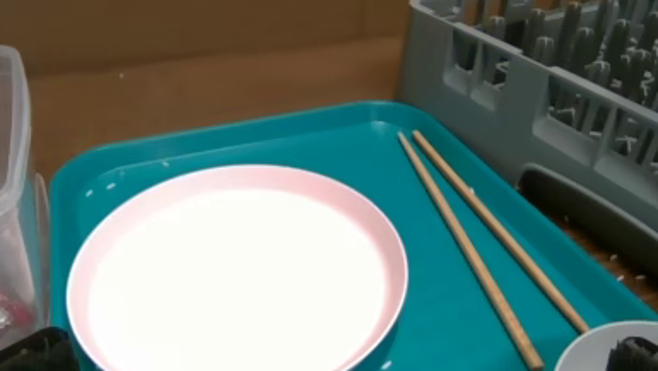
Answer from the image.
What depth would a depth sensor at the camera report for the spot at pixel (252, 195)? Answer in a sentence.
From the viewpoint of this photo, the spot at pixel (252, 195) is 38.2 cm away.
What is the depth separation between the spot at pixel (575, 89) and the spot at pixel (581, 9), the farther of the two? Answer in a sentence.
The depth offset of the spot at pixel (581, 9) relative to the spot at pixel (575, 89) is 20.7 cm.
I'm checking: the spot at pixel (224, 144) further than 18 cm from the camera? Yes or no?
yes
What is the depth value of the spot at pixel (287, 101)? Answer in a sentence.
The spot at pixel (287, 101) has a depth from the camera of 52.7 cm.
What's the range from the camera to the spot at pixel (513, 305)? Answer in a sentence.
From the lens, the spot at pixel (513, 305) is about 32.3 cm away.
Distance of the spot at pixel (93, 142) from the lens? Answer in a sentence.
The photo places the spot at pixel (93, 142) at a depth of 45.9 cm.
